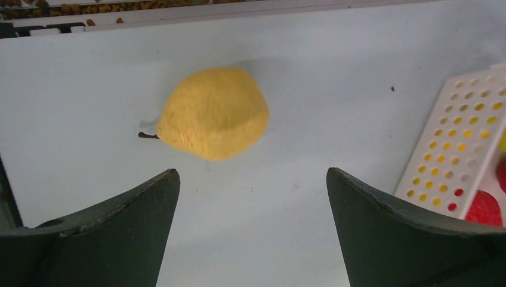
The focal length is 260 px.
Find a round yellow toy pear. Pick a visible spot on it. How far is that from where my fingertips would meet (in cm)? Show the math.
Where the fingertips would meet: pixel (252, 176), depth ≈ 14.9 cm
Round yellow toy pear: pixel (213, 122), depth ≈ 18.3 cm
Ahead = object depth − fingertip depth = 18.3 − 14.9 = 3.4 cm
Right of the fingertips ≈ -2.8 cm
Down from the fingertips ≈ -3.4 cm
Straight-line distance = √(ahead² + right² + down²) = √(3.4² + (-2.8)² + (-3.4)²) = 5.6 cm
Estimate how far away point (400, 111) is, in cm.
29.4
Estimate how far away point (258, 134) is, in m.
0.208
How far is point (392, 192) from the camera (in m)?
0.302
